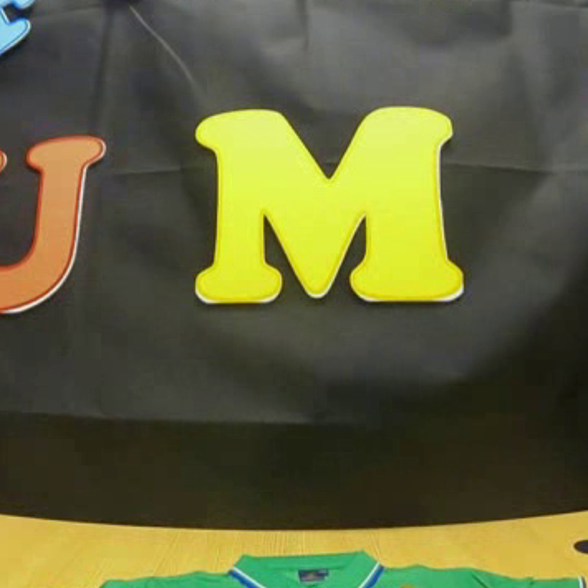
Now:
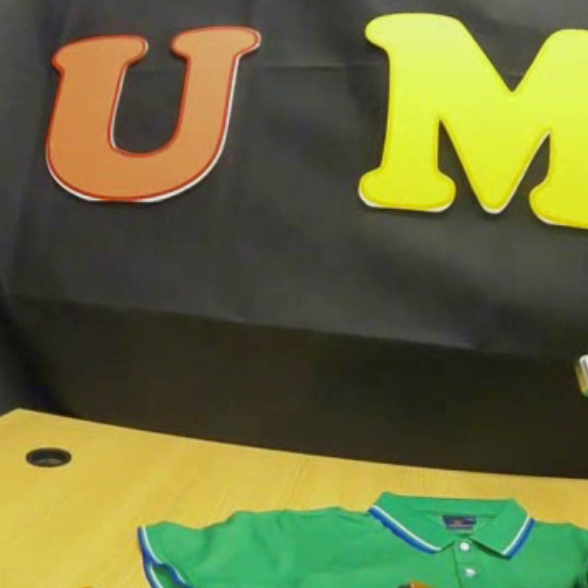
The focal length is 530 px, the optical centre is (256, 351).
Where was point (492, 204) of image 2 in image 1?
[316, 289]
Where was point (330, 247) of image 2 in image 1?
[174, 343]
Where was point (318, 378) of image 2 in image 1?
[174, 460]
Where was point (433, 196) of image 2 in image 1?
[261, 288]
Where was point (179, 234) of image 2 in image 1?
[41, 341]
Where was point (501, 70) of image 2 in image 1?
[318, 159]
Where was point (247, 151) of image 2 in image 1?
[96, 258]
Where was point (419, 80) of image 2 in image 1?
[244, 178]
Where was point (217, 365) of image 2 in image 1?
[84, 455]
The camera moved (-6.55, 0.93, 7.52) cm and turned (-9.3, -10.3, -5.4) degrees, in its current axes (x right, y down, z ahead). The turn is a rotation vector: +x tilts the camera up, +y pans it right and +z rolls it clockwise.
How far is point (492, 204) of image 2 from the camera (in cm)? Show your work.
Same point in image 1: (316, 289)
Lens distortion: too large to triangulate
Depth by eye: about 53.8 cm
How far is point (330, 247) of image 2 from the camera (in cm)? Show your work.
Same point in image 1: (174, 343)
Lens distortion: too large to triangulate
Depth by eye: about 58.6 cm
